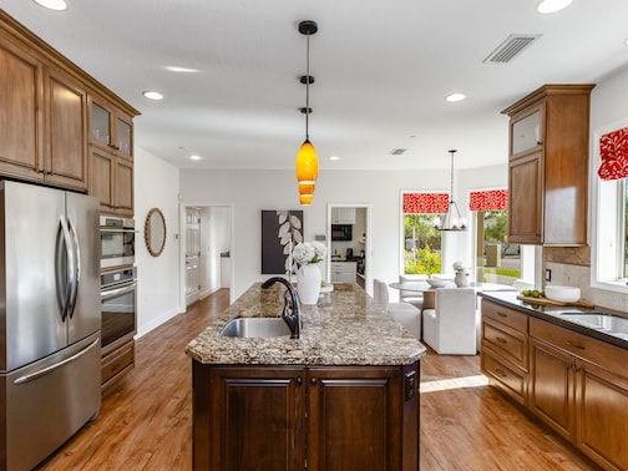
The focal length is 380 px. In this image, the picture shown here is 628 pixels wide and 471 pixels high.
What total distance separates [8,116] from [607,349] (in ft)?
11.9

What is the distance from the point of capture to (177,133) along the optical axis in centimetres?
457

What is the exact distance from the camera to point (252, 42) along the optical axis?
7.96ft

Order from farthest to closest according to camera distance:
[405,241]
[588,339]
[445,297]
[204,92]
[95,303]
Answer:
1. [405,241]
2. [445,297]
3. [204,92]
4. [95,303]
5. [588,339]

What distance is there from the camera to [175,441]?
261 centimetres

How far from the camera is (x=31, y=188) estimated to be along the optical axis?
213 centimetres

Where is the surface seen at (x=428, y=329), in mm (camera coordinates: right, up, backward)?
(1466, -1219, -4954)

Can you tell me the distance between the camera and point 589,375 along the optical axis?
2303 millimetres

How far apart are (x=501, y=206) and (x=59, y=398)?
6.62m

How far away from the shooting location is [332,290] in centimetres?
363

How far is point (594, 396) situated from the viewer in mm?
2271

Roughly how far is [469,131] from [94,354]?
443cm

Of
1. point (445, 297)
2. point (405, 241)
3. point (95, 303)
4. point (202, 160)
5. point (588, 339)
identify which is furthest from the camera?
point (405, 241)

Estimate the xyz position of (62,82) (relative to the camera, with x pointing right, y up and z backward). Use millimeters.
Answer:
(-1733, 1050, -2612)

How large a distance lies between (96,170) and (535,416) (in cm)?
391

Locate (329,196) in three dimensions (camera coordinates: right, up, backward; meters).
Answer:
(0.28, 0.72, -7.12)

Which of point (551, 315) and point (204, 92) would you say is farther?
point (204, 92)

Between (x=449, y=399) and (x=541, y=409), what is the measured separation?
78 cm

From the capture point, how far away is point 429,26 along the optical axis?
89.2 inches

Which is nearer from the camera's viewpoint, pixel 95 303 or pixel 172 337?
pixel 95 303

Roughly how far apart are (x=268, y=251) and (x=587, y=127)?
16.5ft

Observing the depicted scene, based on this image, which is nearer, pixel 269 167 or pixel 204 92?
pixel 204 92

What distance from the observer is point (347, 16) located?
7.03 feet
